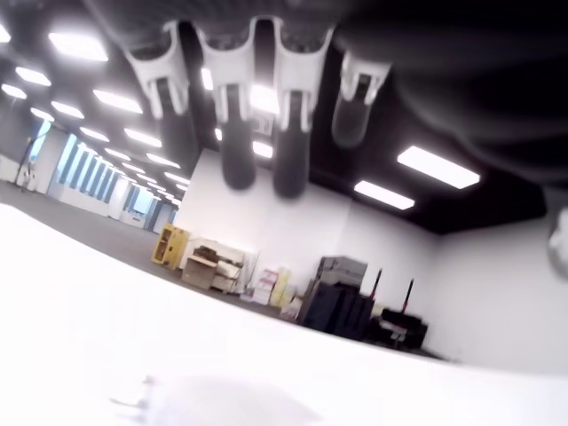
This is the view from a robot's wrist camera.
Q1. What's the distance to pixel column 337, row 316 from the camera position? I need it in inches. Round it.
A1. Around 162 in.

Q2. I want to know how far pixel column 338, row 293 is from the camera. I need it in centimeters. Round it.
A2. I'd estimate 420 cm.

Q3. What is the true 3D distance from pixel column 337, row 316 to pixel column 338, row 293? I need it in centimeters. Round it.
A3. They're about 27 cm apart.

